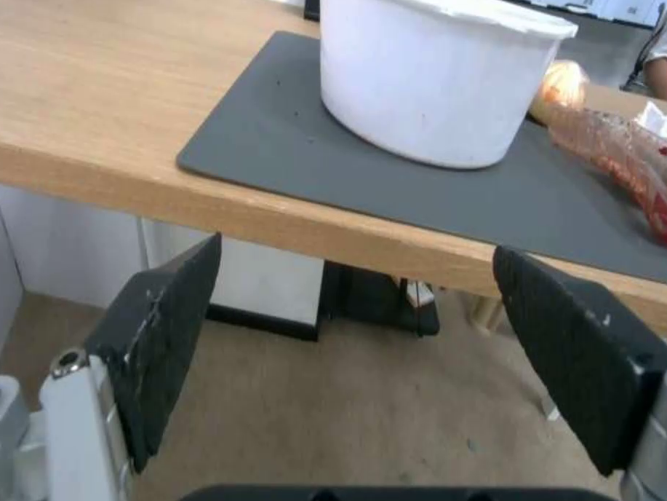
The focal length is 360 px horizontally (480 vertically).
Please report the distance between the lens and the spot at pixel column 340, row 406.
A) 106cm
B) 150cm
A

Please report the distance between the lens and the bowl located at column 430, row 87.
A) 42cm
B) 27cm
B

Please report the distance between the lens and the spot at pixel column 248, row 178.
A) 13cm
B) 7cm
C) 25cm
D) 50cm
C

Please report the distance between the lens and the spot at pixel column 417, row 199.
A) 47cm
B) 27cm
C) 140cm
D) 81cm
B

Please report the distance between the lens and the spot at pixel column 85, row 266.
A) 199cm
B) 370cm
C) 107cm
C

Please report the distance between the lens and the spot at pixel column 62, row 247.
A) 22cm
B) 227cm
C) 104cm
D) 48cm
C

